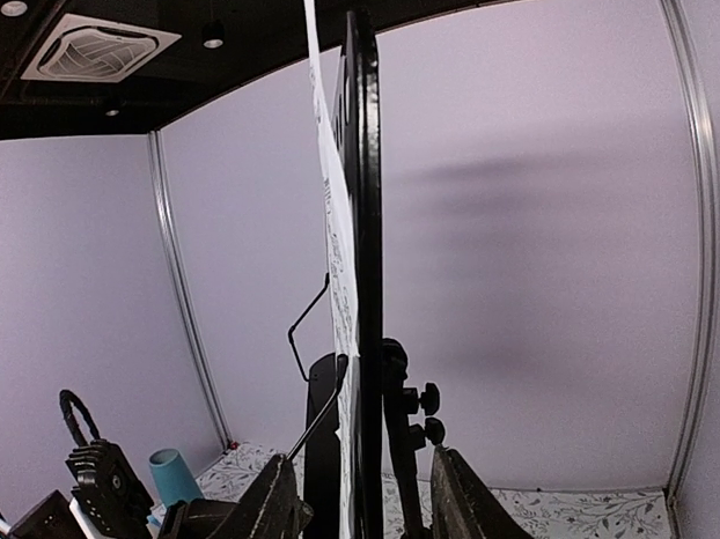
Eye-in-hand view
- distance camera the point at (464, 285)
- Somewhere near 68.1 cm.
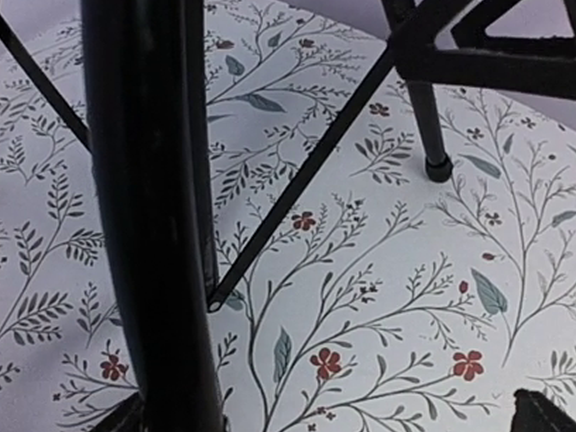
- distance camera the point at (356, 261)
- Somewhere near 27.3 cm.
